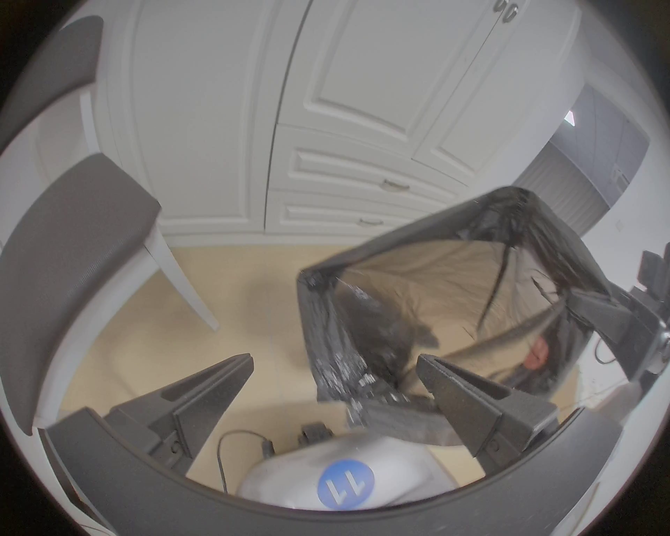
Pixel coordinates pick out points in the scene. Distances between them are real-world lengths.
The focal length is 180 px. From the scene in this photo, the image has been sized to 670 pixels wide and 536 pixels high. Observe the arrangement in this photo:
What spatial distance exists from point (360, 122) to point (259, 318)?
2.004 ft

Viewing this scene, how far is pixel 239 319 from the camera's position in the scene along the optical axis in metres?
0.502

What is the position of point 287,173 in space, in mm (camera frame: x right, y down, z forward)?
(-126, -253, 439)

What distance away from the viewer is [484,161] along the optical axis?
51.1 centimetres

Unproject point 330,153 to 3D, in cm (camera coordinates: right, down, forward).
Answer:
(-0.9, -29.7, 41.9)

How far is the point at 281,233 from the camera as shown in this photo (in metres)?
0.646

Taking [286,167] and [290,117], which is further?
[286,167]

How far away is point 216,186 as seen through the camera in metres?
0.405

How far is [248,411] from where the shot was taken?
0.373m

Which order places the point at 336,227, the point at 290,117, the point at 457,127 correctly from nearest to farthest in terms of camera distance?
the point at 290,117 < the point at 457,127 < the point at 336,227

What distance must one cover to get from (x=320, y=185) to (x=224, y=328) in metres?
0.510

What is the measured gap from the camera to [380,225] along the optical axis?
73.7 centimetres

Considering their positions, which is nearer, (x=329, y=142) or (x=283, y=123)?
(x=283, y=123)

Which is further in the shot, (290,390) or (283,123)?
(290,390)

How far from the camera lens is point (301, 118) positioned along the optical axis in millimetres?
326

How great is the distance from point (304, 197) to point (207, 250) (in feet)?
1.336

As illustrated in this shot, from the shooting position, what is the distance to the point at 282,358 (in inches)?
19.04

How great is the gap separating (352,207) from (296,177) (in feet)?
0.755

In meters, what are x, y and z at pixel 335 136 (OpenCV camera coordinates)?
(0.002, -0.322, 0.380)

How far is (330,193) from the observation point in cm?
53.7

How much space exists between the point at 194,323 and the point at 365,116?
72.7cm

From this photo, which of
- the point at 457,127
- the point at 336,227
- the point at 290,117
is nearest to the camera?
the point at 290,117

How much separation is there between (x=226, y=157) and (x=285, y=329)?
501 millimetres
